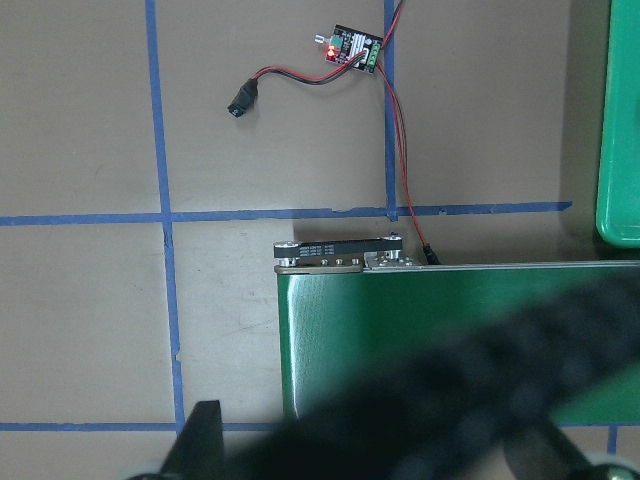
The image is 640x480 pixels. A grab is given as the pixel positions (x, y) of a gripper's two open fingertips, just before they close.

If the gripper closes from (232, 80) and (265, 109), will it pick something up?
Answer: Yes

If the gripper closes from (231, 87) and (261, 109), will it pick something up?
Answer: Yes

